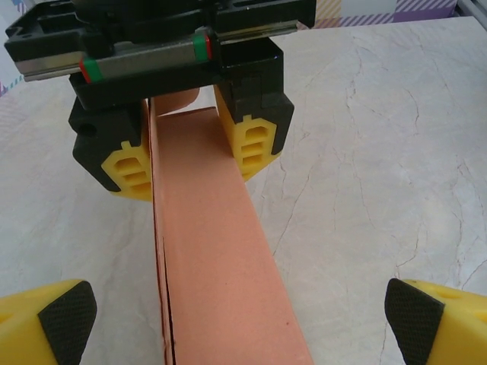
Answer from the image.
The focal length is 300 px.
Give me the range from the camera to the cardboard near (227, 309).
Answer: 8.8 cm
How far must I translate sideways so my jaws align with the cardboard near (227, 309)?
Answer: left: 0.4 cm
